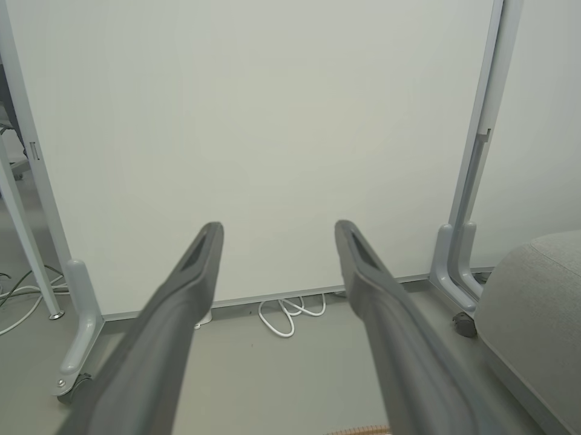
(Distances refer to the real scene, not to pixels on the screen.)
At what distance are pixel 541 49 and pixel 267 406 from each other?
102.7 centimetres

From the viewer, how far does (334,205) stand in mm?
743

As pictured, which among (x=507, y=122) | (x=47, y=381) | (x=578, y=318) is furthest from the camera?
(x=507, y=122)

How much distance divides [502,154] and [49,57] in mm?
1049

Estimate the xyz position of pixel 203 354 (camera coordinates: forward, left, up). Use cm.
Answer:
(73.6, 21.4, -33.9)

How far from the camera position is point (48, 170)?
587mm

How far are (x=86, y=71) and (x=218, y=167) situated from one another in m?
0.302

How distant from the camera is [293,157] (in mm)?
674

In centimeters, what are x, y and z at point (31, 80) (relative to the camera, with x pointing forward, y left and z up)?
(51.7, 48.2, 25.5)

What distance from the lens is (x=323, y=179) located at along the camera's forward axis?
710 mm

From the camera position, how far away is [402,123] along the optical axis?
0.690 meters

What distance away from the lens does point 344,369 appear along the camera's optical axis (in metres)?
0.697

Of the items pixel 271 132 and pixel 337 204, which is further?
pixel 337 204

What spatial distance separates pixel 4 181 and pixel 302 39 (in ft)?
2.603

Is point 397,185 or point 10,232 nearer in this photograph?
point 397,185

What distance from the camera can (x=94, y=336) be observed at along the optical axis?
27.41 inches

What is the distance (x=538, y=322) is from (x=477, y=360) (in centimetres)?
27.7

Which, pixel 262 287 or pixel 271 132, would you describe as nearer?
pixel 271 132

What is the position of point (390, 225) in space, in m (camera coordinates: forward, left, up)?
(0.802, -0.271, -0.021)

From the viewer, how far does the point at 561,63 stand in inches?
27.22

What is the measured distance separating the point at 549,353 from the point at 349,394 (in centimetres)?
37.4

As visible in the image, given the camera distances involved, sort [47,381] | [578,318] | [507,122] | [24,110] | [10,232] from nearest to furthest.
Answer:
[578,318] → [24,110] → [47,381] → [507,122] → [10,232]

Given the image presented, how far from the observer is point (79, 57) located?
51.8 centimetres
